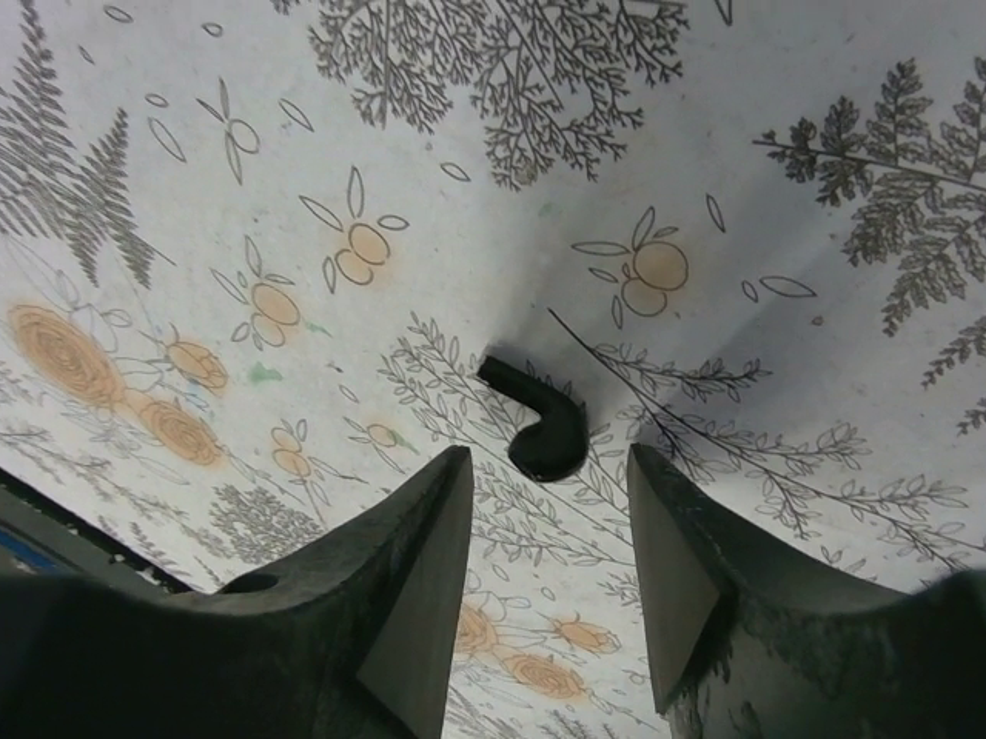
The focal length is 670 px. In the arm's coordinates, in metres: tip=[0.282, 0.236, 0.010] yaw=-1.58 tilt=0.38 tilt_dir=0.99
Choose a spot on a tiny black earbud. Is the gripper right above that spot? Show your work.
Tiny black earbud: pixel (549, 445)
Going straight down, the gripper lands at: (549, 458)
Gap right in the image ≈ 0.001 m
Gap up in the image ≈ 0.006 m
Image right, in the arm's axes = (cos(yaw), sin(yaw)) = (cos(-1.58), sin(-1.58)) = (-0.009, -1.000)
Image up, in the arm's axes = (-sin(yaw), cos(yaw)) = (1.000, -0.009)
Move = gap right × image right + gap up × image up = 0.001 × (-0.009, -1.000) + 0.006 × (1.000, -0.009) = (0.006, -0.001) m
New position = tip + move = (0.282, 0.236) + (0.006, -0.001) = (0.288, 0.235) m
Length of the move = √(0.006² + (-0.001)²) = 0.006 m
Lined up (within 0.02 m)? 0.006 < 0.02, so yes
